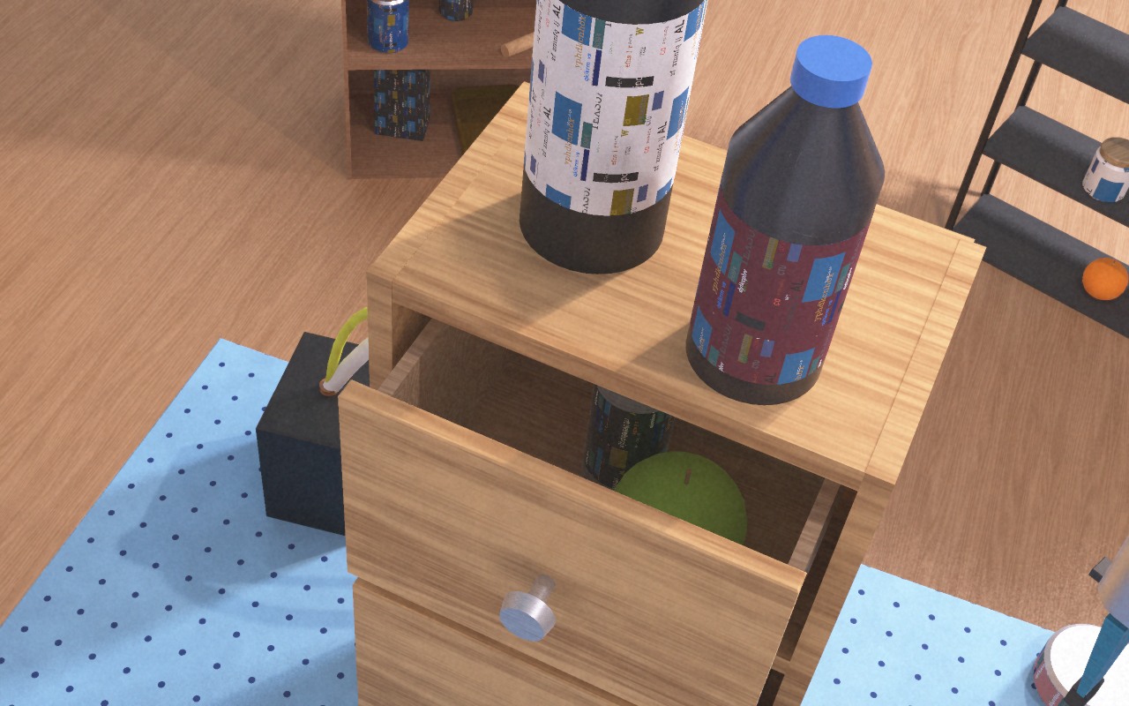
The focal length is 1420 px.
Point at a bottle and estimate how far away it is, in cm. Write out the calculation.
Location: (788, 230)
Edge pixels: (717, 195), (862, 242)
Apparent span = √((862 - 717)² + (242 - 195)²) = 152 px
True span ≈ 6.4 cm
Depth = focal length · true span / apparent span = 1420 · 6.4 / 152 = 59.8 cm
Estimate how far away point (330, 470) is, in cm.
115.1
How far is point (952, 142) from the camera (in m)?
2.961
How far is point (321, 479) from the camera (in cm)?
116.3
